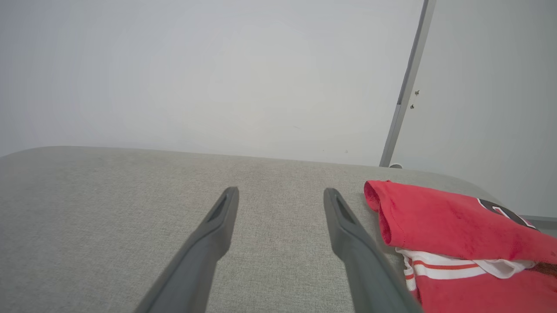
**Question:** Tell me how far into the scene pixel (503, 61) sits, measured from the camera. Answer in cm.
**Answer:** 56.2 centimetres

**Question:** How far is it from pixel (353, 189) over to pixel (180, 261), in cm?
**Answer:** 32.2 centimetres

**Question:** Which is at a greater distance from the camera, pixel (353, 189) or pixel (473, 272)?
**Answer:** pixel (353, 189)

**Question:** Tell me the distance from the camera to pixel (394, 31). Answer in cm.
**Answer:** 49.4 centimetres

**Question:** For my depth test, please say which of pixel (364, 205) and pixel (396, 63) is the farther object.
**Answer:** pixel (396, 63)

